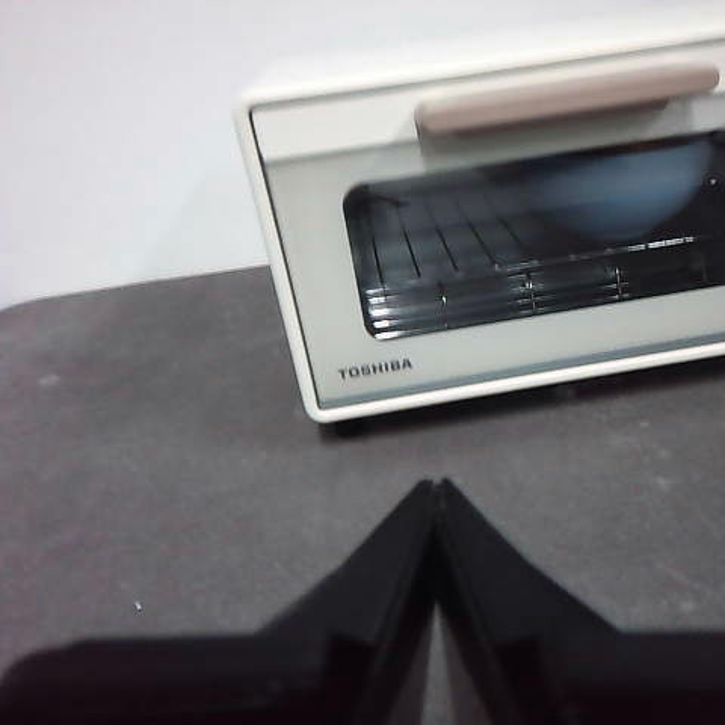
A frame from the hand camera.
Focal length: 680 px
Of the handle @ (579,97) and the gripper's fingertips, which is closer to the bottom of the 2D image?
the gripper's fingertips
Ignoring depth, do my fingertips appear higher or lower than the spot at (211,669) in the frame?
higher
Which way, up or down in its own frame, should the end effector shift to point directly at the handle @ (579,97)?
up
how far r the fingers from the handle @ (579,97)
0.243 metres
